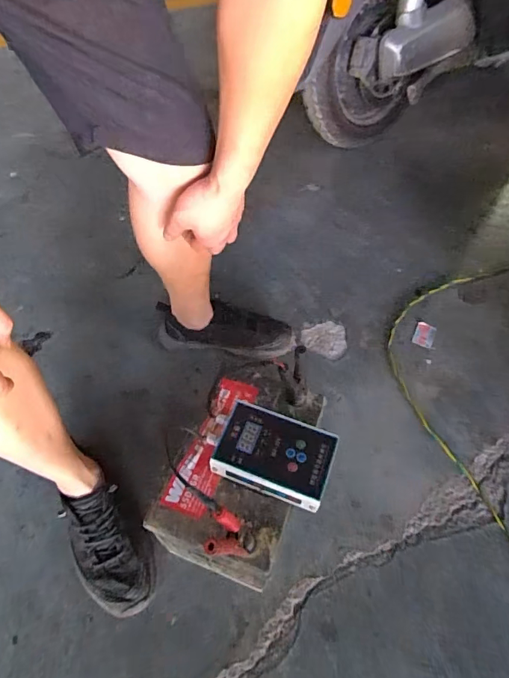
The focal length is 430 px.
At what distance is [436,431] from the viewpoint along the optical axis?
2.665ft

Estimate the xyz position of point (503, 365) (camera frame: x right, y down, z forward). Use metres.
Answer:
(0.524, 0.055, 0.913)

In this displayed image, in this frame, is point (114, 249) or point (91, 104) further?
point (114, 249)

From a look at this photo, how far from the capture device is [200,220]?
53.3 centimetres

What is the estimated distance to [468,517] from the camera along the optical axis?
0.723 m

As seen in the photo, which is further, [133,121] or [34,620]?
[34,620]

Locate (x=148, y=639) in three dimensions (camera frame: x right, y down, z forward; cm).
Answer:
(-15.4, 43.7, 63.1)

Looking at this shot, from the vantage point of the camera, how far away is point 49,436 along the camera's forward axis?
56.1 centimetres

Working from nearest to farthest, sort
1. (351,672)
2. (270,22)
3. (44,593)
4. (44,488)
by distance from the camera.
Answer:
1. (270,22)
2. (351,672)
3. (44,593)
4. (44,488)

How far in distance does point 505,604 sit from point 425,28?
1.289m

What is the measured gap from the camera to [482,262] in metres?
1.092

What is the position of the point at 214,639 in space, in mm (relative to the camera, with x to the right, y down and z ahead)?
(-58, 438, 631)

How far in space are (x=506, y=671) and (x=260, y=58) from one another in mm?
819

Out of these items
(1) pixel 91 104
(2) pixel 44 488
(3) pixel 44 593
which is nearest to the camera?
(1) pixel 91 104

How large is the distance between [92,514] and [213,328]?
1.271ft

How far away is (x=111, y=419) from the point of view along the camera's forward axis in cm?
82.1

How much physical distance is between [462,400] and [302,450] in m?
0.466

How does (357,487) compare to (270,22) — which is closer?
(270,22)

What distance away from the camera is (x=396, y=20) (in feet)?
3.552

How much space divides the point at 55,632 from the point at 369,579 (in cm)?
47.4

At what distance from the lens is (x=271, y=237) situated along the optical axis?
1.125 meters

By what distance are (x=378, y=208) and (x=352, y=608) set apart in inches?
40.29

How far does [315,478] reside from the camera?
52.4 cm
